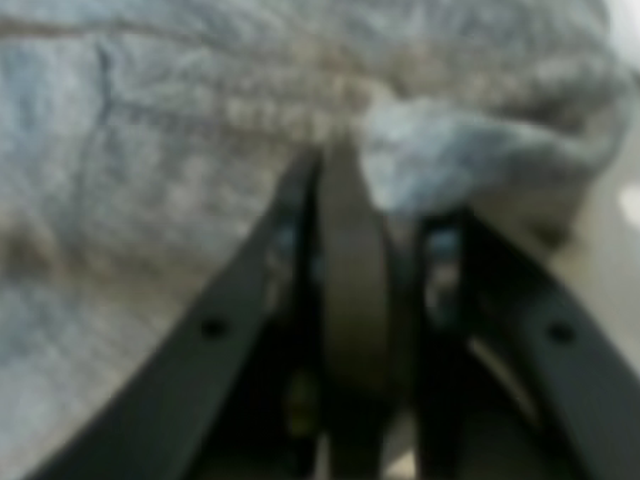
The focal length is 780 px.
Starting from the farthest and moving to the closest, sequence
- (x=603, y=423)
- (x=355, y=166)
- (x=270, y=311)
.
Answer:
(x=355, y=166), (x=270, y=311), (x=603, y=423)

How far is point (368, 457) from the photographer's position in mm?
97

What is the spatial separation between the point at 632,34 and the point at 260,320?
6.6cm

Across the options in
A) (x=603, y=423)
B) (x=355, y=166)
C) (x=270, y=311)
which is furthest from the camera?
(x=355, y=166)

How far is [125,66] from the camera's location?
0.122 meters

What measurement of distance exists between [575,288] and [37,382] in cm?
9.5

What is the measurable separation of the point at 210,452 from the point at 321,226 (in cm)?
3.7

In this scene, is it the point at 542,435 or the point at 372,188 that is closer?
the point at 542,435

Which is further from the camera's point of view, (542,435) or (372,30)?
(372,30)

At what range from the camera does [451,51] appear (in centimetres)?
10.7

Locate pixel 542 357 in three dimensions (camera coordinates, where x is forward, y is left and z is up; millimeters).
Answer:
(77, -23, -12)

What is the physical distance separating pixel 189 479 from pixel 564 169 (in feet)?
0.220

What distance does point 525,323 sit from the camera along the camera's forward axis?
8.3 centimetres

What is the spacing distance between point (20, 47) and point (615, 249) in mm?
97

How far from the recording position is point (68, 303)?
136 mm

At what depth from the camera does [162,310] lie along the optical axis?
13.1 centimetres

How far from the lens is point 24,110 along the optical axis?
129 mm

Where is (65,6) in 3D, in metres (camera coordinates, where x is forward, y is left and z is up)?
(0.124, 0.038, 0.035)

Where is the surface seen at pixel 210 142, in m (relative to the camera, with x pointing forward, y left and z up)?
(0.121, 0.016, 0.015)

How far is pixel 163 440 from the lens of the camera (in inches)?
2.73

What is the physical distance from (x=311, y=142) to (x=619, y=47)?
46mm

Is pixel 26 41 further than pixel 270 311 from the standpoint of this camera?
Yes

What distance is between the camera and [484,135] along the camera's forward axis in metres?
0.104
